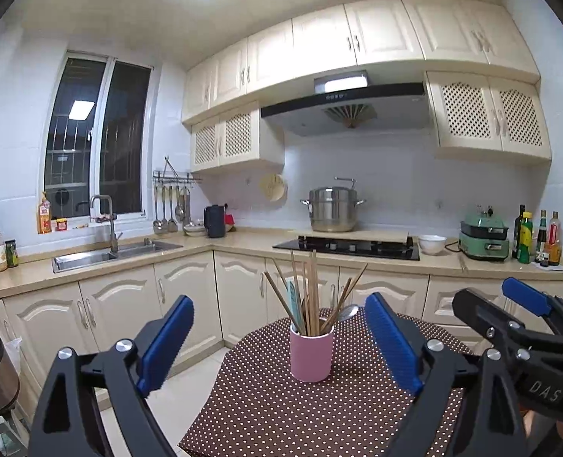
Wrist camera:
**Question:** How far does the camera sit from the point at <164, 260>, in cm? No need to be exact. Write numbers in words.
**Answer:** one hundred ten centimetres

**Question:** If you stretched a string from the point at <164, 260> straight to the point at <374, 377>, how long would it be, in cm? No need to be exact. Write numbers in words.
**Answer:** one hundred nine centimetres

**Question:** The point at <131, 214> further away than the point at <122, 284>?
**Answer:** yep

**Question:** Can you tell how far the point at <284, 274> is from the camera, in cm? No need to be exact. Write numbers in words.
**Answer:** one hundred fourteen centimetres

**Question:** Depth reading at the point at <352, 308>, in cm? No need to be exact. Write numbers in words.
**Answer:** thirty-eight centimetres

**Question:** Where along the depth axis is the point at <231, 116>, counting from the camera, in cm? No need to be exact. Write numbers in words.
**Answer:** one hundred fifty-six centimetres

